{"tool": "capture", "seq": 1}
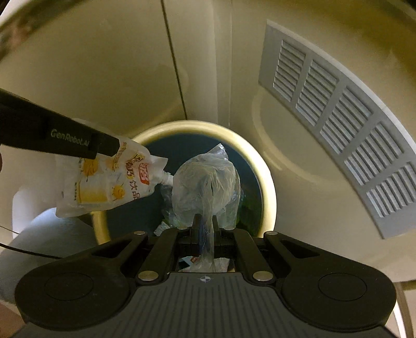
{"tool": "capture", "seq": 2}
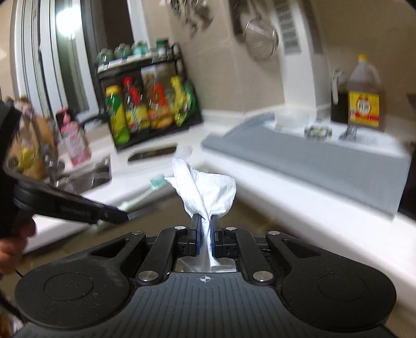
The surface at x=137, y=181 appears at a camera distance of 18 in.
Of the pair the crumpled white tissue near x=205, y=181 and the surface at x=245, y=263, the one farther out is the crumpled white tissue near x=205, y=181.
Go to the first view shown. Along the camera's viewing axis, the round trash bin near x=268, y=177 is 11 in out.
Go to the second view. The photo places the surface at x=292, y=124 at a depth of 22 in.
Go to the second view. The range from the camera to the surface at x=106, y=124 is 35 in.
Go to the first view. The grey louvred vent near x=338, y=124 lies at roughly 6 in from the camera.
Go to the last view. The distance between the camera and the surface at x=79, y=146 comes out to 29 in.
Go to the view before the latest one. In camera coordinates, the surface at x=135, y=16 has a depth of 7 in.
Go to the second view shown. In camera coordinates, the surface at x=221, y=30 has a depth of 21 in.
